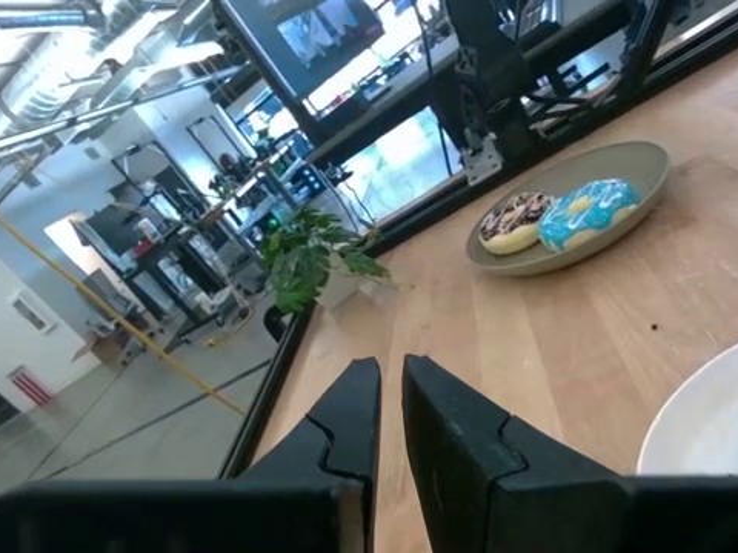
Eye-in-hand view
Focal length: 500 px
**left/right distance from the fingertips to the white plate at (698, 443)**
For the white plate at (698, 443): 15.6 cm right.

**how far do I still have to push forward to be even with the white plate at (698, 443)**
About 9.2 cm along the axis.

